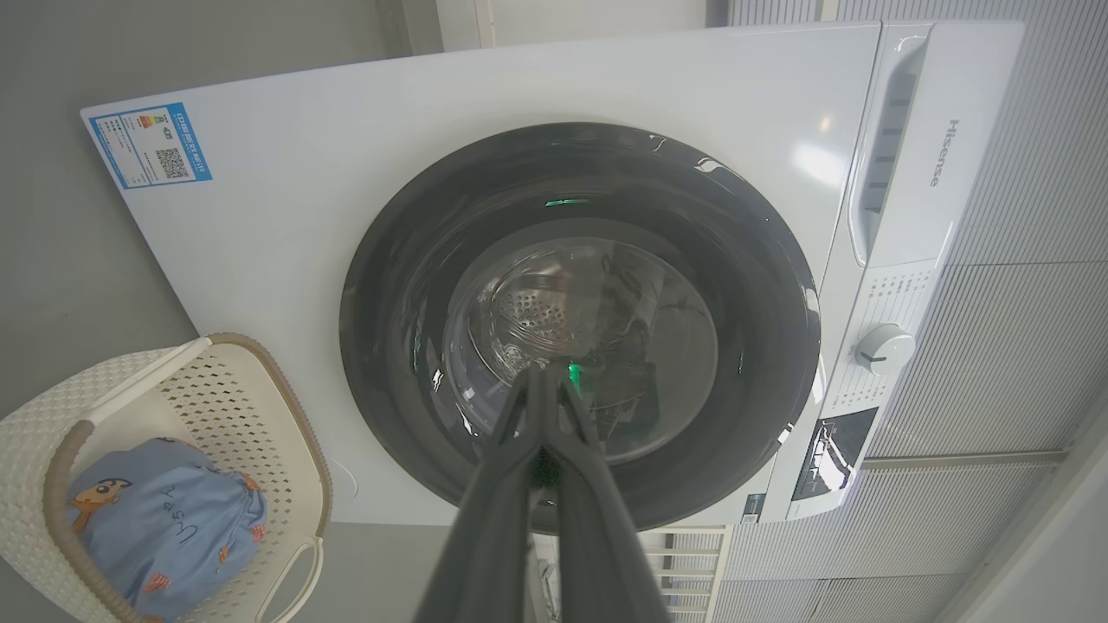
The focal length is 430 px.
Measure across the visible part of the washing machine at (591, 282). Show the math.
True span ≈ 74.6 cm
Opposite edges: (183, 304), (941, 265)
Span in the image = √((941 − 183)² + (304 − 265)²) = 759 px
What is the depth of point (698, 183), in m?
0.339
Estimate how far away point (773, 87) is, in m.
0.332
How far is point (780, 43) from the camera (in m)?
0.317
